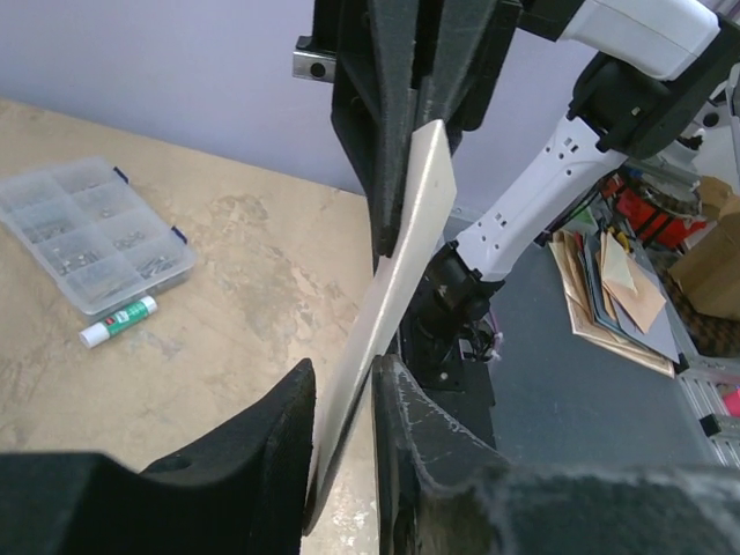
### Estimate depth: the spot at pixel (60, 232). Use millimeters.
547 millimeters

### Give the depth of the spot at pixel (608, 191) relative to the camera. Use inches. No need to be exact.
45 inches

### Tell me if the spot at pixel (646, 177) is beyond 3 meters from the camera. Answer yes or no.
no

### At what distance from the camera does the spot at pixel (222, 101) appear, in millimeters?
750 millimeters

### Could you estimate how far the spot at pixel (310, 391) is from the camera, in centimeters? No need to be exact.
12 centimeters

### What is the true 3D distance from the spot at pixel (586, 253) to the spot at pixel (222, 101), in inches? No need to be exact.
26 inches

